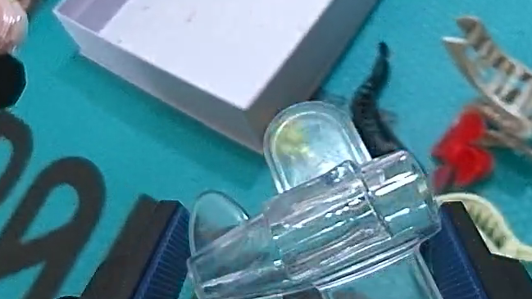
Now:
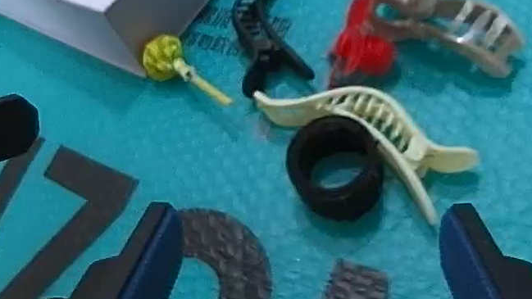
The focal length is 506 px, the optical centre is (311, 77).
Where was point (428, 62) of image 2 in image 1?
[513, 168]
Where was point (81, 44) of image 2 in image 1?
[195, 115]
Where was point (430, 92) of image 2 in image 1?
[515, 194]
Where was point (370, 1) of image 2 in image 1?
[479, 122]
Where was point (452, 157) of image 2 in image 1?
out of view
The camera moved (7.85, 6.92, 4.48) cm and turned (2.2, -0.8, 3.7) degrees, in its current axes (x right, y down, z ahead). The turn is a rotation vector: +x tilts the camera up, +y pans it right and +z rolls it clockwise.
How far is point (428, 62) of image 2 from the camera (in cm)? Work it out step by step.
Match in image 1: (513, 168)
Lens distortion: too large to triangulate
Estimated depth ≈ 26.0 cm
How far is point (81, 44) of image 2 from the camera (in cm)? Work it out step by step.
Match in image 1: (195, 115)
Lens distortion: too large to triangulate
Estimated depth ≈ 31.8 cm
